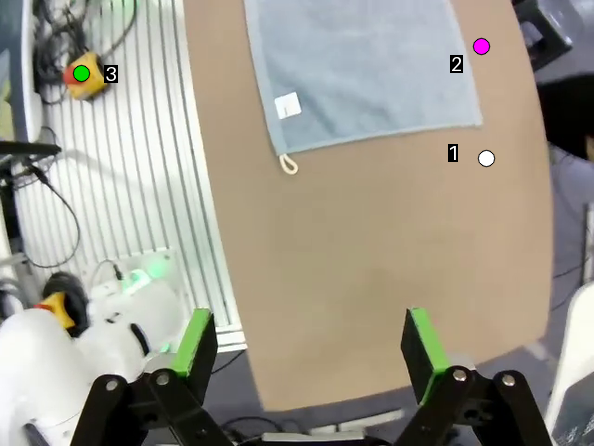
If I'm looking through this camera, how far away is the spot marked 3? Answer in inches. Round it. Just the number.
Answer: 20
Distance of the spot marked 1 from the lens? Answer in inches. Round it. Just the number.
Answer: 19
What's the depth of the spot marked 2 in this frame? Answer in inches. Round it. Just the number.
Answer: 18
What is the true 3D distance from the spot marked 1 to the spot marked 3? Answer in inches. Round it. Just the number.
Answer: 29
